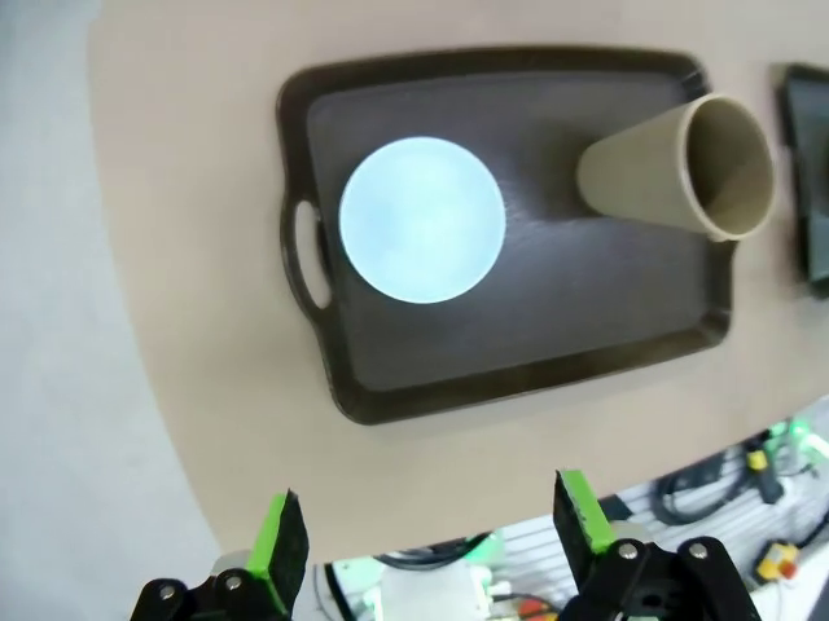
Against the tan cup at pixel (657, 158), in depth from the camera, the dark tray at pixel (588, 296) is farther.
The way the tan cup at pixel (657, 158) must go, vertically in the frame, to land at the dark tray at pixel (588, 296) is down.
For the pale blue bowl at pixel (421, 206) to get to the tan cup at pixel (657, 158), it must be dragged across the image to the right.
